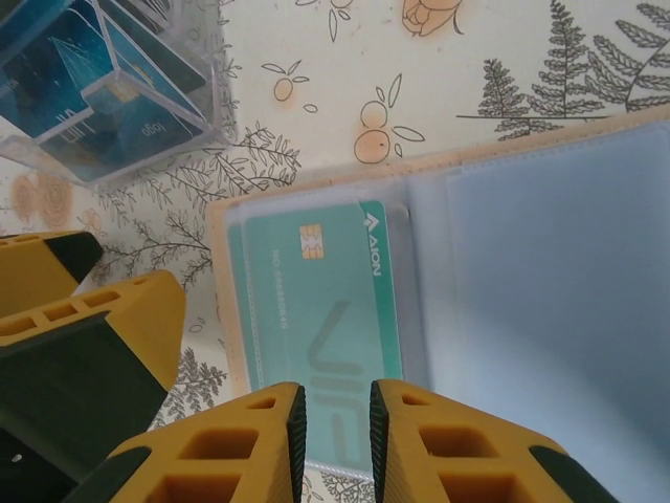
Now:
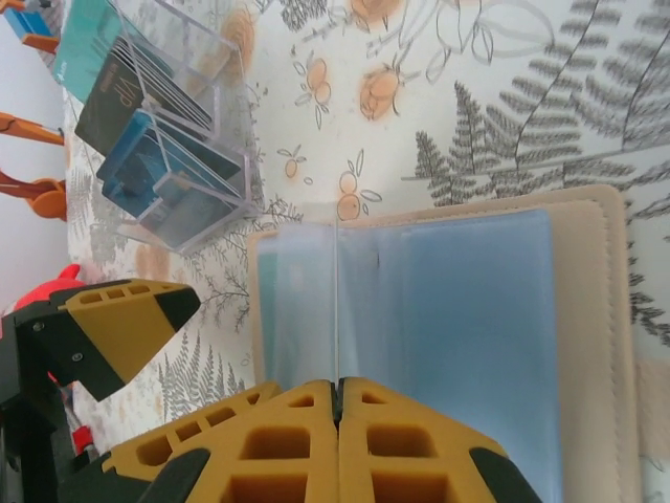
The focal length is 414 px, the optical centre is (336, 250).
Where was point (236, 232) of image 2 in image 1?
[187, 166]
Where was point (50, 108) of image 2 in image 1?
out of view
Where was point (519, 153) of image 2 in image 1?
[633, 97]
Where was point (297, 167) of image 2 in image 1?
[294, 88]
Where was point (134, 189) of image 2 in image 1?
[35, 93]
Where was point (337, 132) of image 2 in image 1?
[362, 48]
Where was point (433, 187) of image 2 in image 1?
[504, 129]
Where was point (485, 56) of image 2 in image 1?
out of view
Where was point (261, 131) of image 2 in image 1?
[236, 36]
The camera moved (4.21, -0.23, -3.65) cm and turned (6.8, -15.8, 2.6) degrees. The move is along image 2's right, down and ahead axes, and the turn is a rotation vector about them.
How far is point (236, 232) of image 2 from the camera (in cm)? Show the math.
Same point in image 1: (187, 166)
Lens distortion: small
Corrected for the turn = (187, 166) rotated by (-6.8, 15.8, -2.6) degrees = (306, 224)
Disparity in x = 306 - 236 = 70 px
Pixels from centre = 306 - 336 = -30 px
Depth = (focal length × move right - pixels from centre × move ahead) / disparity = (414 × 4.21 - (-30) × (-3.65)) / 70 = (1742.94 - 109.5) / 70 = 1633.44 / 70 = 23.3 cm
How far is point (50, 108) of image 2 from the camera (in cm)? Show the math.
Same point in image 1: out of view, so can't triangulate
Depth ≈ 64.2 cm
